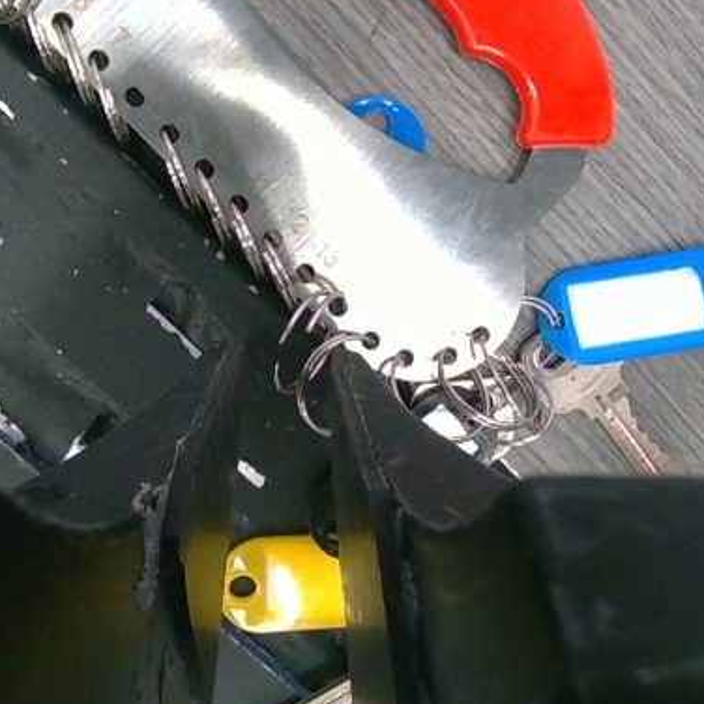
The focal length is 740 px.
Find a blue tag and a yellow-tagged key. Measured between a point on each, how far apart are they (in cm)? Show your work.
Blue tag: at (678, 300), depth: about 16.2 cm
Yellow-tagged key: at (283, 581), depth: about 16.2 cm
Offset across the image: about 10.8 cm
Depth offset = 16.2 - 16.2 = 0.0 cm
Distance = sqrt(offset across the image^2 + depth offset^2) = sqrt(10.8^2 + 0.0^2) = 10.8 cm
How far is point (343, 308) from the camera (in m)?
0.158
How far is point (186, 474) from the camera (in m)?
0.084
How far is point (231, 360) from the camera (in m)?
0.138
